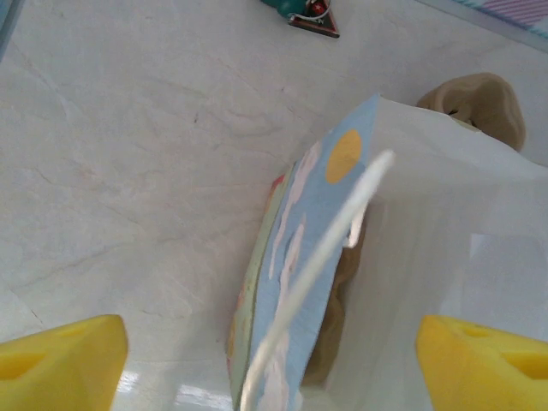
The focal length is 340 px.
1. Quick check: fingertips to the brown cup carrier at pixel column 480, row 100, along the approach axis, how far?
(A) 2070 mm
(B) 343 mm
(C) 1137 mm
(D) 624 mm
(B)
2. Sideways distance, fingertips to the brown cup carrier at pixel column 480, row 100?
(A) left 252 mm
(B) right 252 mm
(B)
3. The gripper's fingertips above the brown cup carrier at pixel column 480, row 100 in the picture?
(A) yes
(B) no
(B)
